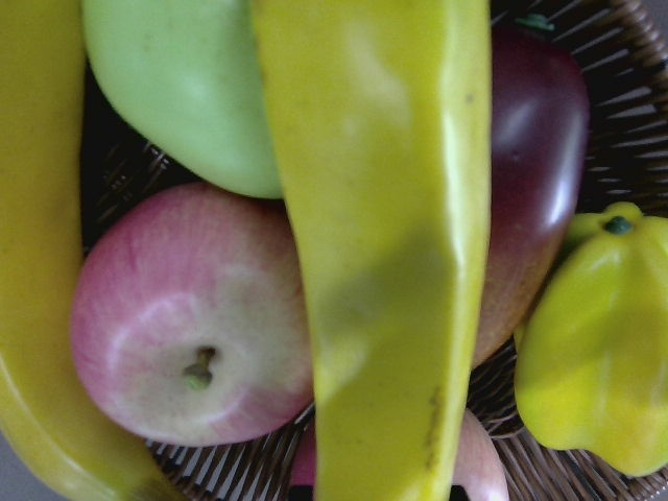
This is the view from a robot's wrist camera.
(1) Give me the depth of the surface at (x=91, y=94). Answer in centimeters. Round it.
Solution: Roughly 15 centimeters from the viewpoint.
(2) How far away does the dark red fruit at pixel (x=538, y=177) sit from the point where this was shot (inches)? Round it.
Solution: Somewhere near 5 inches.
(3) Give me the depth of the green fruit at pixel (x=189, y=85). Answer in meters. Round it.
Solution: That's 0.10 meters.
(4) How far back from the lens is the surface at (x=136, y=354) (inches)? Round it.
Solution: 5 inches.
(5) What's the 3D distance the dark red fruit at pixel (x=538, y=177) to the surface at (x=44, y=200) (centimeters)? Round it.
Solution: Approximately 13 centimeters.
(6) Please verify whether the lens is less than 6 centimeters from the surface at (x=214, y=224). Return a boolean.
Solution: False
